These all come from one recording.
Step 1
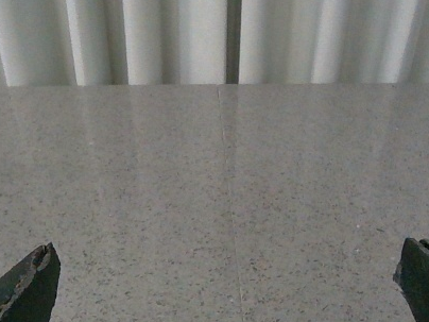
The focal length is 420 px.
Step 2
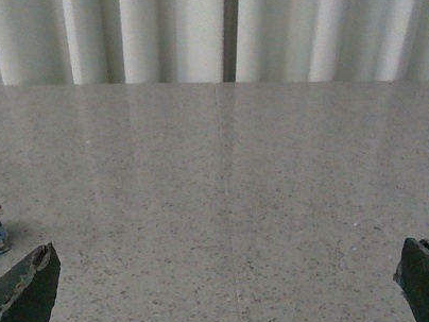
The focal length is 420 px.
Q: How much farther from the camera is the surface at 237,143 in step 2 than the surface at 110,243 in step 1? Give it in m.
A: 0.150 m.
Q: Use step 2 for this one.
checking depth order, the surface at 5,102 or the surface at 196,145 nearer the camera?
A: The surface at 196,145.
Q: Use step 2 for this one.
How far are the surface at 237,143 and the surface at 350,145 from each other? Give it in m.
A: Roughly 0.127 m.
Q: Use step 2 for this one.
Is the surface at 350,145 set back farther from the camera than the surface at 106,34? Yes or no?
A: No.
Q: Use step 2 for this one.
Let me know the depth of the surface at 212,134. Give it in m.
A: Roughly 0.501 m.
